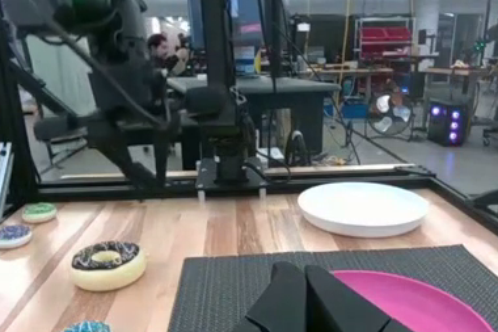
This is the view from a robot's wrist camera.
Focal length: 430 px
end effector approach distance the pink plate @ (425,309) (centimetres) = 24.3
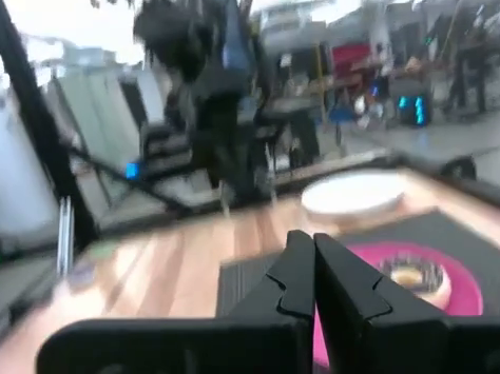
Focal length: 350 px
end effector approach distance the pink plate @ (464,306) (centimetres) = 16.0
